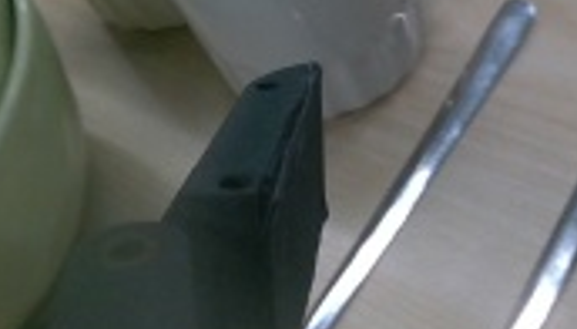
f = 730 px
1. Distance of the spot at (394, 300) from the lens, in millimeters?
Roughly 173 mm from the viewpoint.
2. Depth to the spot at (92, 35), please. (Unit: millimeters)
245 mm.
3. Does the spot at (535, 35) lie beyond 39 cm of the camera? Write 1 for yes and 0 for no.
0
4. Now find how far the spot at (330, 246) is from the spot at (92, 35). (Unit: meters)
My estimate is 0.113 m.
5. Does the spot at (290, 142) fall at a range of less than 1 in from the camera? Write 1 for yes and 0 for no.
0
